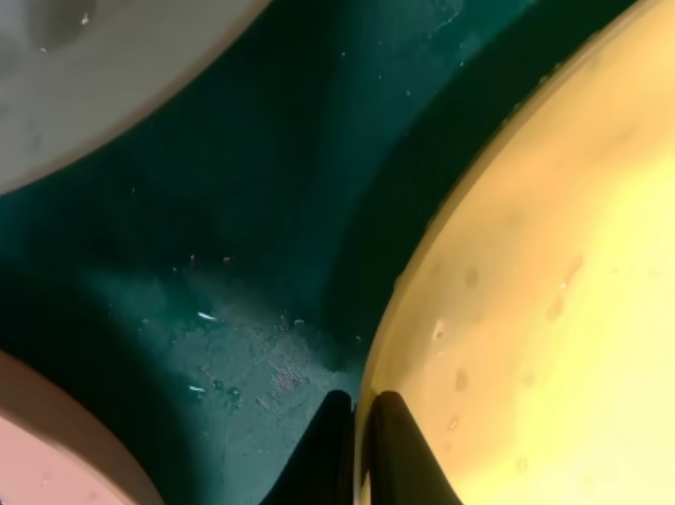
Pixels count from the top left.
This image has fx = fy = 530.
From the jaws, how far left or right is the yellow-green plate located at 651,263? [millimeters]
right 57
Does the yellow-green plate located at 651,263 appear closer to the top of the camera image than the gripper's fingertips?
yes
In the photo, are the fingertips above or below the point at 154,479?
above
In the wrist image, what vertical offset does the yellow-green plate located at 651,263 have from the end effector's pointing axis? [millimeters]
up 22
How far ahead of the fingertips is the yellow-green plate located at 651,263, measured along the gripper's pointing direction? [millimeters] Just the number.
18
